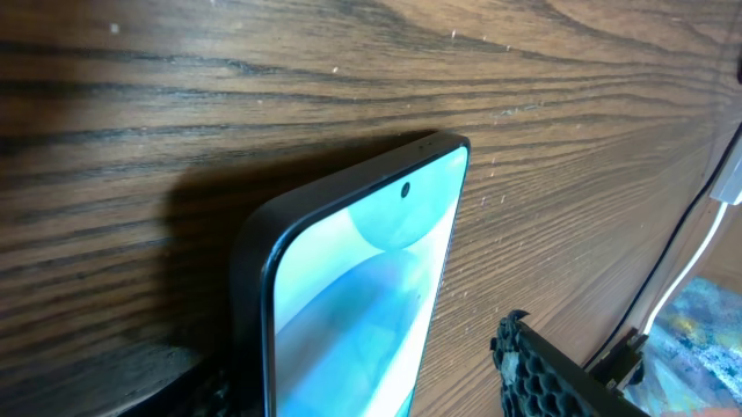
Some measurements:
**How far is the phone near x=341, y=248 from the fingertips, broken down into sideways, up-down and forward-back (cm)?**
To get to the phone near x=341, y=248: 0.5 cm left, 3.4 cm up and 1.0 cm back.

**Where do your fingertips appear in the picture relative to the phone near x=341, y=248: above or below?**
In the picture, the fingertips are below the phone near x=341, y=248.

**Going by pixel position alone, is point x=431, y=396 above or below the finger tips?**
In the photo, point x=431, y=396 is below the finger tips.

